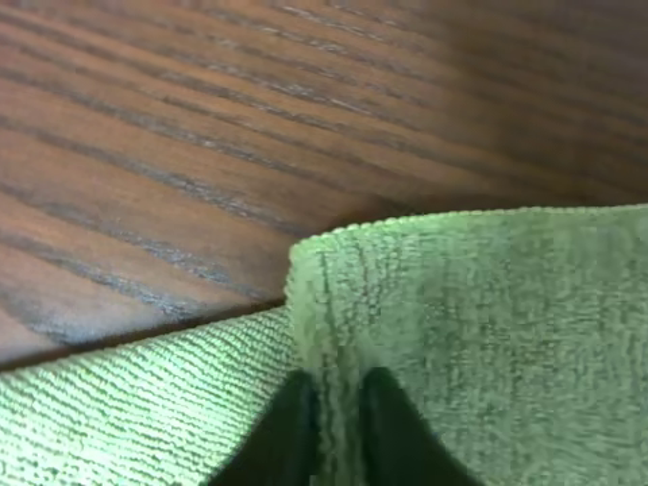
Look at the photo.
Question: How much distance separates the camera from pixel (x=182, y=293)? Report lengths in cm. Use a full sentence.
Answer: Pixel (x=182, y=293) lies at roughly 11.1cm from the camera.

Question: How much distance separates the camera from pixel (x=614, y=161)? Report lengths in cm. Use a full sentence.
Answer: Measured from the camera, pixel (x=614, y=161) is 11.6cm away.

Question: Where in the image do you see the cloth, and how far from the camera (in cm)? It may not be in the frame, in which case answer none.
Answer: (x=527, y=324), 10.3cm

